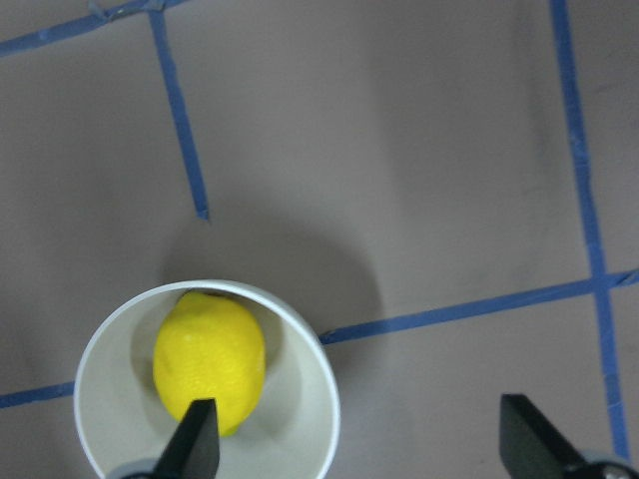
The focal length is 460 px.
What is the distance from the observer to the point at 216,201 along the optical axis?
31.0 cm

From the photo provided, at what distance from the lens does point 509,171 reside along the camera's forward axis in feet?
0.960

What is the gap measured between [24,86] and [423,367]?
32.9 centimetres

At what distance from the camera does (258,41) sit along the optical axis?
293mm

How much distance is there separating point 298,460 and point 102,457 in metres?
0.115

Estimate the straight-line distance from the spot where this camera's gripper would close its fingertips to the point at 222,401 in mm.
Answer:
129

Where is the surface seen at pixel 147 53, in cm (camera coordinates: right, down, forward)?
(-11.2, -12.0, 29.9)

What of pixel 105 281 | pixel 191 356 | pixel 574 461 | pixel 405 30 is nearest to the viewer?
pixel 574 461

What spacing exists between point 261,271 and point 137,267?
0.285ft

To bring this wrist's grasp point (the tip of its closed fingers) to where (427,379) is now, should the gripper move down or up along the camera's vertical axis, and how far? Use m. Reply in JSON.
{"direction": "down", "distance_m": 0.038}

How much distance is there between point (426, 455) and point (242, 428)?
5.17 inches

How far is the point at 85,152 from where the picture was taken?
0.312m

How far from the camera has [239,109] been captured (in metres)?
0.300

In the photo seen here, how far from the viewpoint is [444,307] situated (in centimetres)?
30.9

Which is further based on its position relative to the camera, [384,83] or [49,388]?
[49,388]

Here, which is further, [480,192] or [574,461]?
[480,192]

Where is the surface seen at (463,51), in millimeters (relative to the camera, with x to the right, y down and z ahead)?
(87, -115, 284)

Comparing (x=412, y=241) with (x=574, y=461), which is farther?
(x=412, y=241)

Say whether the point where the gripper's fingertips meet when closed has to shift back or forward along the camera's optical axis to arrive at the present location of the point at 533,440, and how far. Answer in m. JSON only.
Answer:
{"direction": "back", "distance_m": 0.039}

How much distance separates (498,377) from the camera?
0.313 m

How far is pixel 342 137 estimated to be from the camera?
298mm

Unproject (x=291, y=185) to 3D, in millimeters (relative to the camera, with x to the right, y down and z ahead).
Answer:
(-20, -36, 305)

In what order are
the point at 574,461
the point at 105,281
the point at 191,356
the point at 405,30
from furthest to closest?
1. the point at 105,281
2. the point at 405,30
3. the point at 191,356
4. the point at 574,461

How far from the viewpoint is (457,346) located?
312 mm

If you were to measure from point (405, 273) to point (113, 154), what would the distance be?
0.211m

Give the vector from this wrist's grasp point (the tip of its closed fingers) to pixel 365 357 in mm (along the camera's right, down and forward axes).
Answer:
(19, 23, 158)

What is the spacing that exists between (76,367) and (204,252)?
0.131 m
